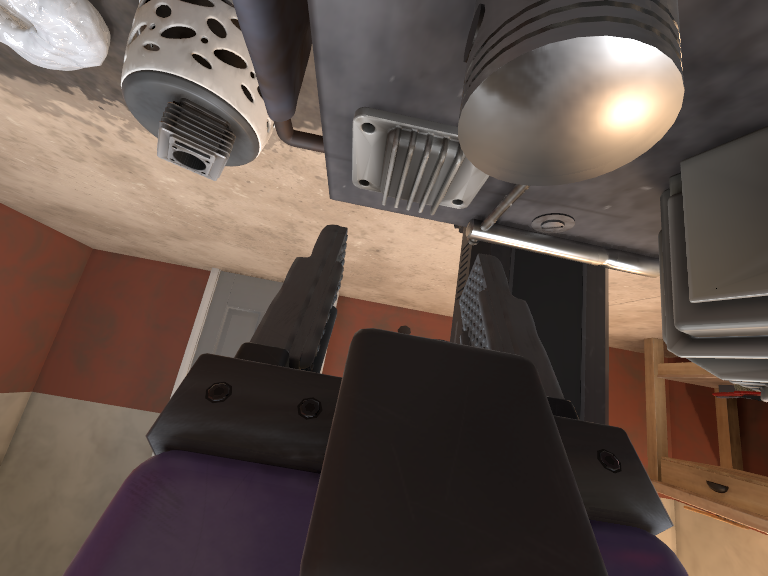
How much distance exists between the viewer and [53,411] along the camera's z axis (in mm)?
2189

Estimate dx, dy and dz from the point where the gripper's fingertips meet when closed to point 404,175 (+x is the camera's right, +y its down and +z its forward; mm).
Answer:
(-1, -43, 4)

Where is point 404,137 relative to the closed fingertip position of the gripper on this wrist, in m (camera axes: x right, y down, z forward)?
(-0.002, -0.054, -0.011)

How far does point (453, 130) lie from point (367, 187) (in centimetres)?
6.4

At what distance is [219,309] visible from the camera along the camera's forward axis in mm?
2342

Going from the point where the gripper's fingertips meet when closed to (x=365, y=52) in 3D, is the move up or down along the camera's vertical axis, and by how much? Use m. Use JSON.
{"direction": "up", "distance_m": 0.073}

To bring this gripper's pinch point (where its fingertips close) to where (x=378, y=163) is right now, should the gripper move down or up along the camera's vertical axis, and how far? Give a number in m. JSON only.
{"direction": "up", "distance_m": 0.052}

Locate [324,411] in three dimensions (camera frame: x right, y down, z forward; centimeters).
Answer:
(-1.2, 2.4, 6.7)

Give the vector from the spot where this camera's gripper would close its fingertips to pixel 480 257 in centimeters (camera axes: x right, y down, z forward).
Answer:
(3.1, -0.3, -1.1)

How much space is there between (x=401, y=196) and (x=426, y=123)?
4.9cm

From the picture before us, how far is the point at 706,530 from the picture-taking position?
2183 millimetres

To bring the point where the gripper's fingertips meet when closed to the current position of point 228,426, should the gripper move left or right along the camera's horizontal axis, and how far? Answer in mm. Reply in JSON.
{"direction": "left", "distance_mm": 38}

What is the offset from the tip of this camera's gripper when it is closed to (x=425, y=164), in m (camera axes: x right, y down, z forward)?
(0.008, -0.044, -0.007)

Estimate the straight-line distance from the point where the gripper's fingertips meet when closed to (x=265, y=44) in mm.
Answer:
134

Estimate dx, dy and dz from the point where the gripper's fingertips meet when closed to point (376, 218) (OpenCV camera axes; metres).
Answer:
(-0.038, -0.241, 1.083)

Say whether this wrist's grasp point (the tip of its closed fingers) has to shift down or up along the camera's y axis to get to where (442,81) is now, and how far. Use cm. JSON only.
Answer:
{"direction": "up", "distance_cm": 6.6}

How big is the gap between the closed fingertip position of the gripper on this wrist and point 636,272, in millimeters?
167

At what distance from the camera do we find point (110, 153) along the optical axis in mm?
1120

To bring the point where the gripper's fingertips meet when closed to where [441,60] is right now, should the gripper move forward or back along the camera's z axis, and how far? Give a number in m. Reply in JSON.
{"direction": "back", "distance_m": 0.039}

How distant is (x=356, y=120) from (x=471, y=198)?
0.076 metres
